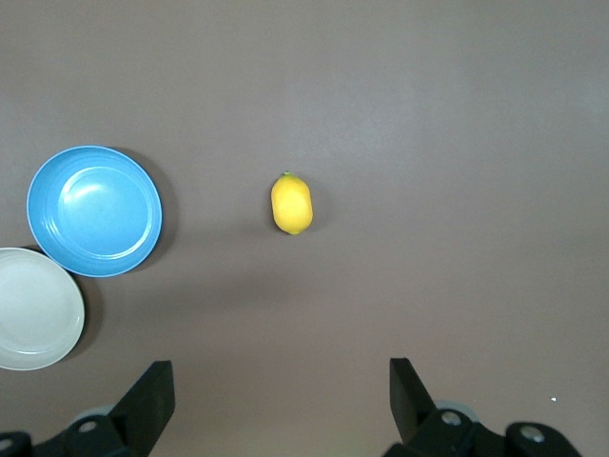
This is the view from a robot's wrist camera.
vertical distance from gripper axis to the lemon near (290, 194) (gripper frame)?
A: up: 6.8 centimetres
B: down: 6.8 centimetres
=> A
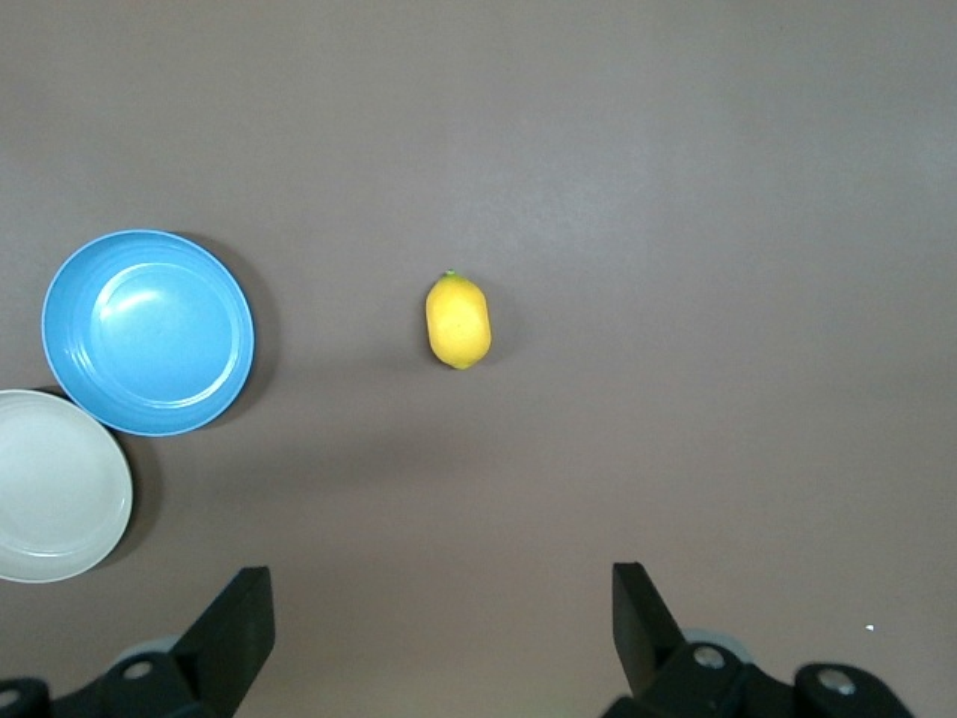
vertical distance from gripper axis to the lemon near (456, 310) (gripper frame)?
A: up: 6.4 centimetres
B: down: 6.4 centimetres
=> A
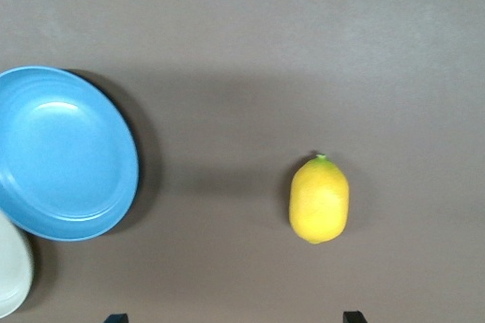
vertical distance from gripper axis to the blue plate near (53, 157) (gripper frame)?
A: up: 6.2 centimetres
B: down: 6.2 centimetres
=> A
